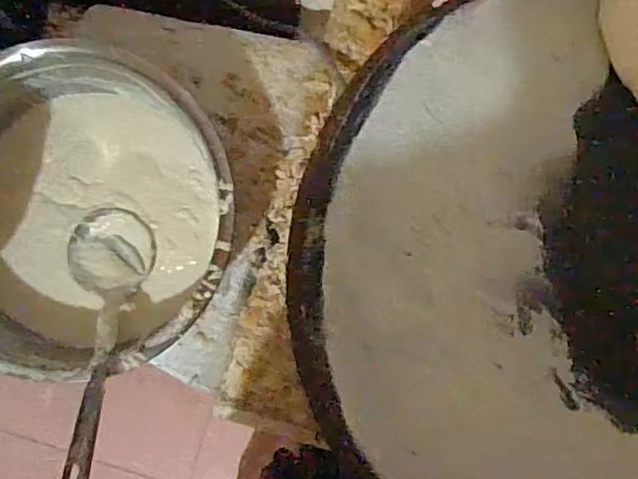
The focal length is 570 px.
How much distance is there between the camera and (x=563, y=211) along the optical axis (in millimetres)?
468

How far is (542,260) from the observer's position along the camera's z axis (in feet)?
1.517

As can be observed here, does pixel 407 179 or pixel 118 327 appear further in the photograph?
pixel 118 327

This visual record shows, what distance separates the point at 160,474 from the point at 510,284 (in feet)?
3.490

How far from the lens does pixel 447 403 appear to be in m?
0.449

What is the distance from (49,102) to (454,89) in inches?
20.89

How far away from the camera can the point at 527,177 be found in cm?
47.2

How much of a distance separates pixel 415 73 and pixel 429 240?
0.137 m

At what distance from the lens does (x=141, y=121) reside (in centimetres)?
78.4

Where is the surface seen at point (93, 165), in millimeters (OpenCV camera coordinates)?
(-297, -94, 765)

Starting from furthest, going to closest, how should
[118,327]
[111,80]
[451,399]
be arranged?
[111,80]
[118,327]
[451,399]

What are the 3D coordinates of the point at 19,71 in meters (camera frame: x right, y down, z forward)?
(-0.358, -0.196, 0.701)

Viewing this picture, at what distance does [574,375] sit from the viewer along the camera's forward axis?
449mm

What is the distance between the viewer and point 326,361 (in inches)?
18.42

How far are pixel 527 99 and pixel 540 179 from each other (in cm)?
6.6

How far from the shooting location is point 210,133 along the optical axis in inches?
25.99

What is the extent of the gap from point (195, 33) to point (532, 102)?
0.538 m

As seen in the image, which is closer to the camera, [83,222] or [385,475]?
[385,475]

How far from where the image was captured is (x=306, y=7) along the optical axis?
3.061 ft

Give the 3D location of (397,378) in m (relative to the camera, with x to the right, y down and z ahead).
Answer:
(0.065, 0.115, 0.459)

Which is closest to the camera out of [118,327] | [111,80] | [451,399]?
[451,399]

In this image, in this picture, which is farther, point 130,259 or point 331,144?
point 130,259

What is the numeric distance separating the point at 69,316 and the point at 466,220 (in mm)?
528
